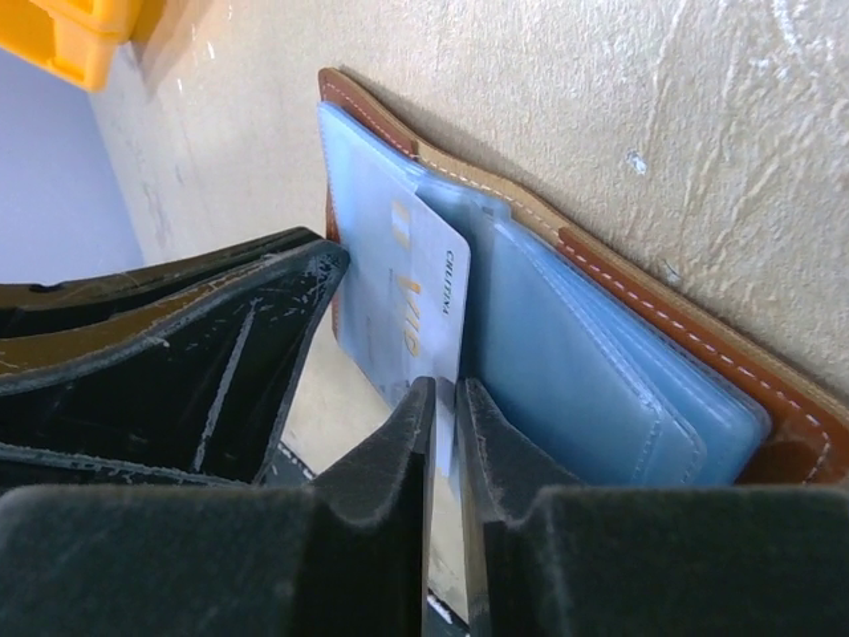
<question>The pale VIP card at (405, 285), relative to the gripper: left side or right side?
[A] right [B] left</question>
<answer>[B] left</answer>
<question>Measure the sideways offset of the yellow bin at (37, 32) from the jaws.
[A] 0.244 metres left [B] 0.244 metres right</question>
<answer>[A] 0.244 metres left</answer>
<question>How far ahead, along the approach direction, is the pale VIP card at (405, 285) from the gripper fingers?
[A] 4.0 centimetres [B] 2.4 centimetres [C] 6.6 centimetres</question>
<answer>[B] 2.4 centimetres</answer>
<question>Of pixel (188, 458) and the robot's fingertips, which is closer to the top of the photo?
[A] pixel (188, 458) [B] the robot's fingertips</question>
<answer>[B] the robot's fingertips</answer>
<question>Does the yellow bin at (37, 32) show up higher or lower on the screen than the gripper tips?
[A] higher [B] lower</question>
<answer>[A] higher</answer>
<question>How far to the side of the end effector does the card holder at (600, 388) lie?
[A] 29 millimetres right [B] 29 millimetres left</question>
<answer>[A] 29 millimetres right</answer>
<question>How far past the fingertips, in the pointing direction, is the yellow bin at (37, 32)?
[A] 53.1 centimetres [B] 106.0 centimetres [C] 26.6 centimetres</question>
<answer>[C] 26.6 centimetres</answer>
